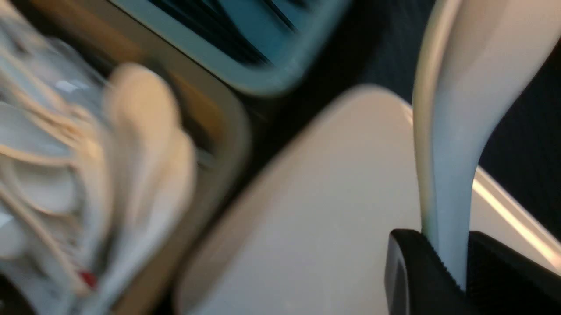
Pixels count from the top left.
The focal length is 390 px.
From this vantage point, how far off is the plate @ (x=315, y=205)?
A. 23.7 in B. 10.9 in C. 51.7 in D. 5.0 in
B
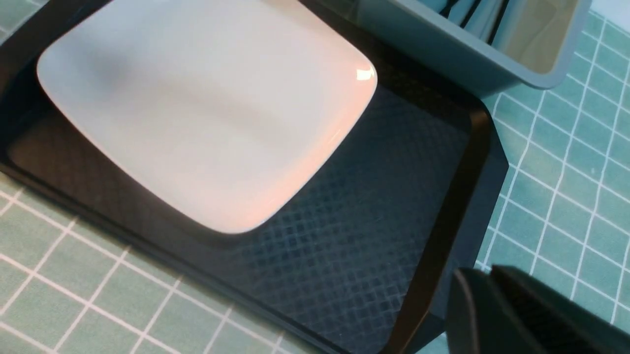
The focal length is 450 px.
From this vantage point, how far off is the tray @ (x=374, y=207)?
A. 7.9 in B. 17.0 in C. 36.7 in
B
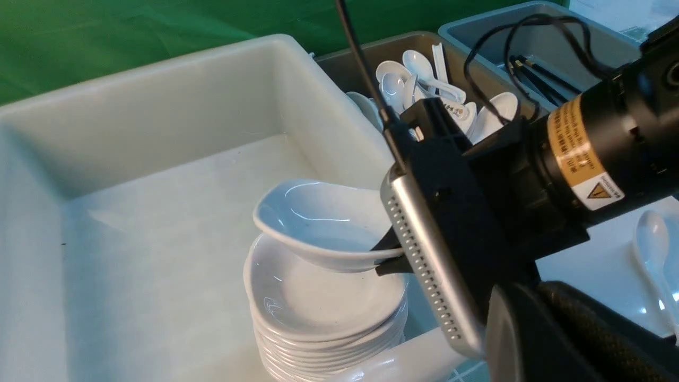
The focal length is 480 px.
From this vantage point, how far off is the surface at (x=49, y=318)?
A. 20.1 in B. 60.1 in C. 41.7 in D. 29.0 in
A
